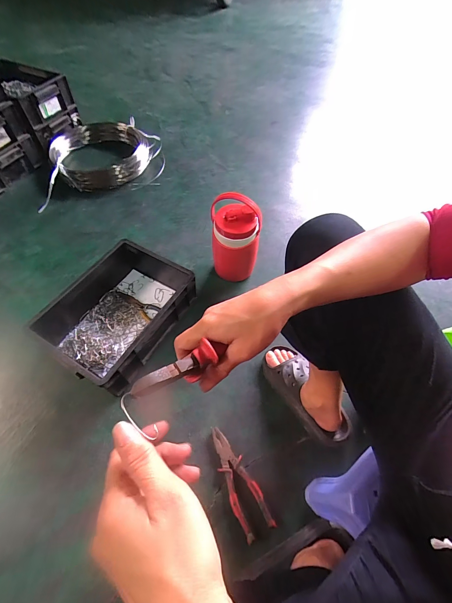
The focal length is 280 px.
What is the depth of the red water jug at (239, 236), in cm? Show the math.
Opposite edges: (236, 192), (236, 281)
Physical size ≈ 24.5 cm
Apparent size = 281 - 192 = 89 px
Depth = focal length · physical size / apparent size = 280 · 24.5 / 89 = 77.1 cm
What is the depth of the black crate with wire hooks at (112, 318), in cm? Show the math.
Opposite edges: (177, 264), (74, 374)
Physical size ≈ 39.7 cm
Apparent size = √((177 - 74)² + (374 - 264)²) = 151 px
Depth = focal length · physical size / apparent size = 280 · 39.7 / 151 = 73.6 cm
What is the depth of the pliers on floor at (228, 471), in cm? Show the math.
Opposite edges: (214, 427), (250, 545)
Physical size ≈ 24.6 cm
Apparent size = √((250 - 214)² + (545 - 427)²) = 123 px
Depth = focal length · physical size / apparent size = 280 · 24.6 / 123 = 56.0 cm
